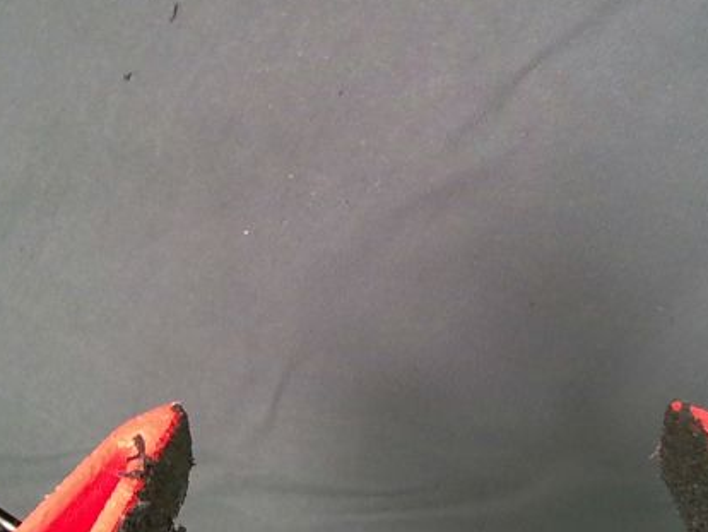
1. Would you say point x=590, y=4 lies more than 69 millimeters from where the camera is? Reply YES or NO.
YES
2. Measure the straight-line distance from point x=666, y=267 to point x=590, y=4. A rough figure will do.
Roughly 74 millimeters
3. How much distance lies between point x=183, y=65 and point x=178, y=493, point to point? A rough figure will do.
Roughly 134 millimeters
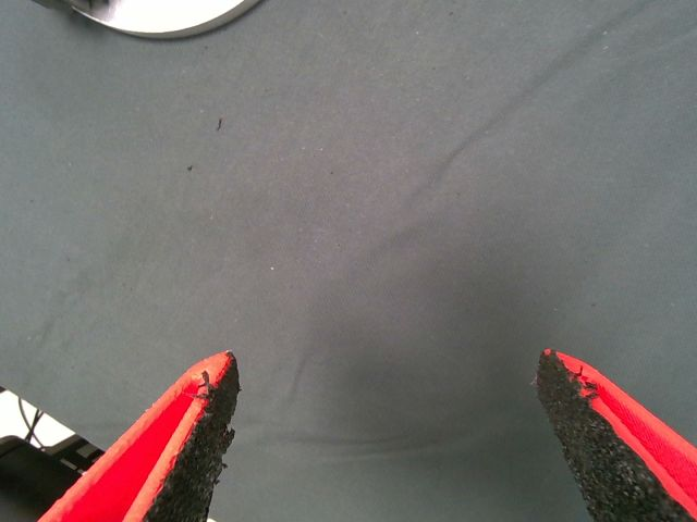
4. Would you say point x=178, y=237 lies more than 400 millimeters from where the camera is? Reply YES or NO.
NO
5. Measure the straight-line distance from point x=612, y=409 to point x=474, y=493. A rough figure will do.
Roughly 142 millimeters
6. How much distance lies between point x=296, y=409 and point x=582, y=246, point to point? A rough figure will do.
Roughly 142 millimeters
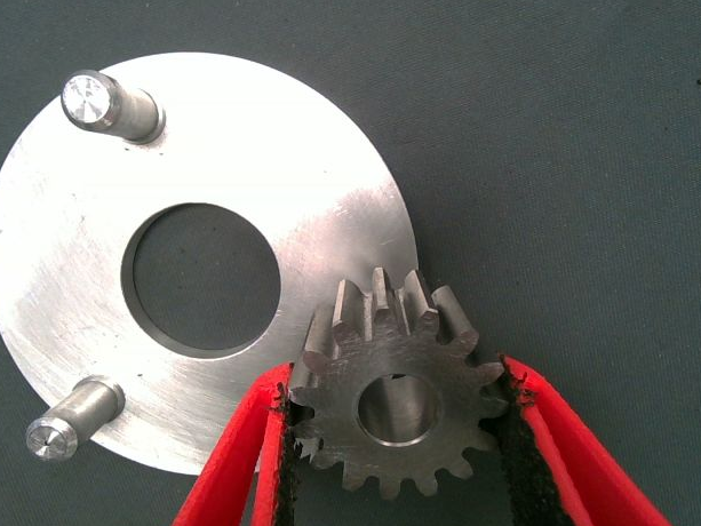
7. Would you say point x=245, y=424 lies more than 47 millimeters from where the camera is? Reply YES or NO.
YES
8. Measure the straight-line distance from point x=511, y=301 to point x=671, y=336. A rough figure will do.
Roughly 58 millimeters
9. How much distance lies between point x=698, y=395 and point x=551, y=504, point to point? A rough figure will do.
Roughly 126 millimeters
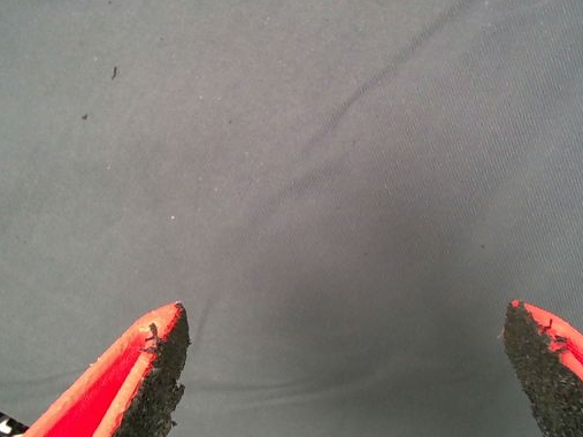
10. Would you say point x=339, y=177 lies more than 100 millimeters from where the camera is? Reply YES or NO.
YES
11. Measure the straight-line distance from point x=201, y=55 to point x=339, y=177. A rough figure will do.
Roughly 75 millimeters
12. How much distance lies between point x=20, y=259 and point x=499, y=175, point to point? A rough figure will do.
Roughly 213 millimeters
